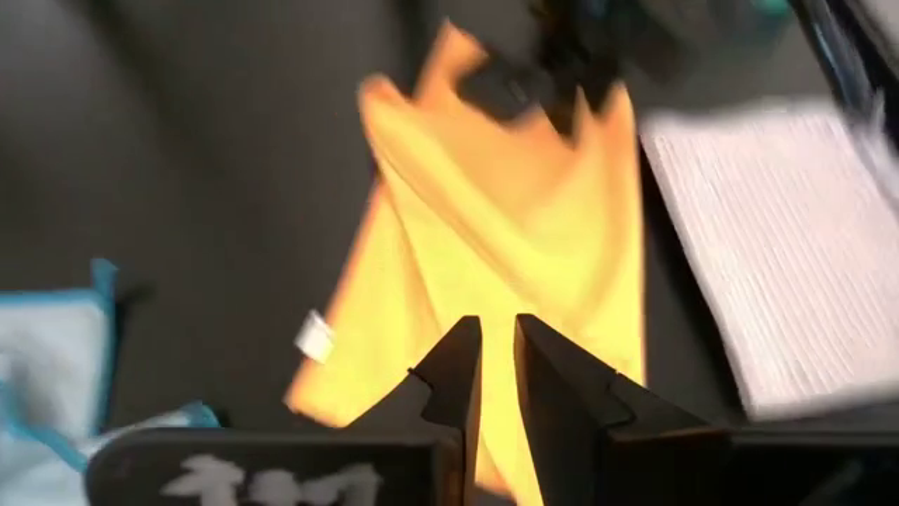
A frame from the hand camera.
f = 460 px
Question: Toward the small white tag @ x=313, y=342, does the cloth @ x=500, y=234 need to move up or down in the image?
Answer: down

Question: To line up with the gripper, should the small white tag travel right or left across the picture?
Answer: right

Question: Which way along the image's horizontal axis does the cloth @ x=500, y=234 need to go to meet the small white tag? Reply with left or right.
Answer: left

